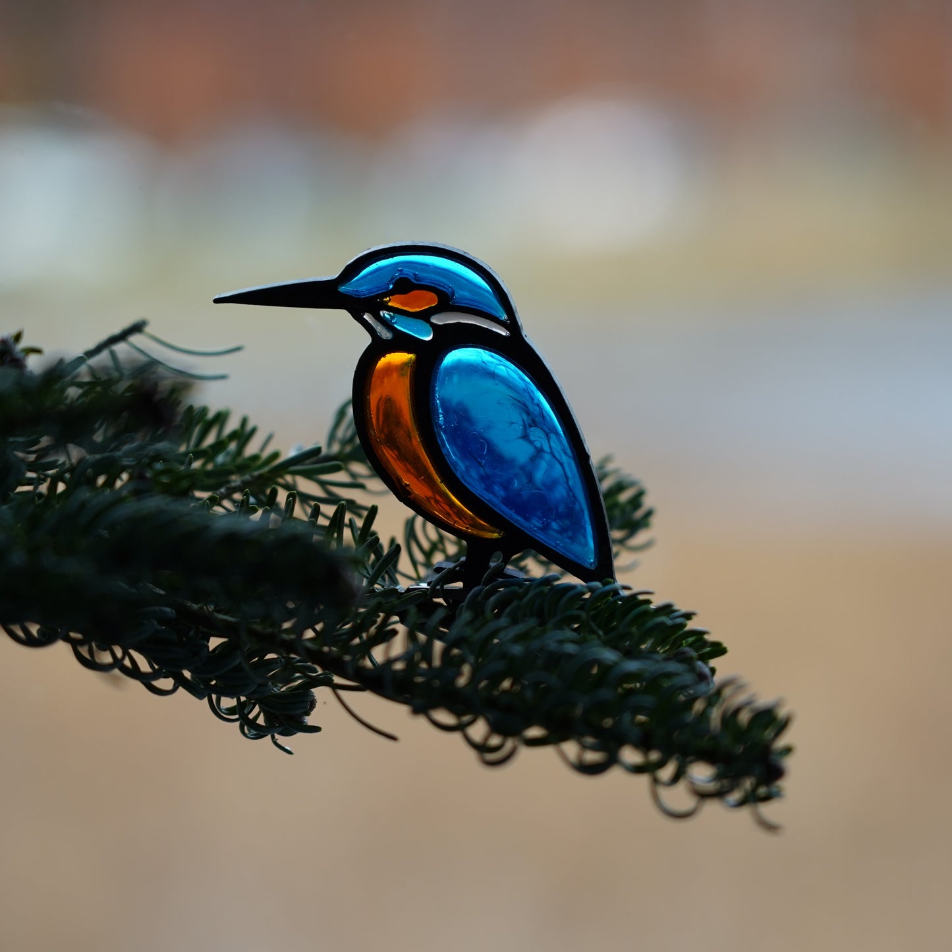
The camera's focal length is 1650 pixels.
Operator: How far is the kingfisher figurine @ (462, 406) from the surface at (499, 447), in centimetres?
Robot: 1.3 cm
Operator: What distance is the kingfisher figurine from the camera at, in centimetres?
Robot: 40.6 cm
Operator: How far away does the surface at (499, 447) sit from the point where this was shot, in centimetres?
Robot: 40.5 cm
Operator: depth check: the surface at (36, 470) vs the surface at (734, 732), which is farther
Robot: The surface at (36, 470)
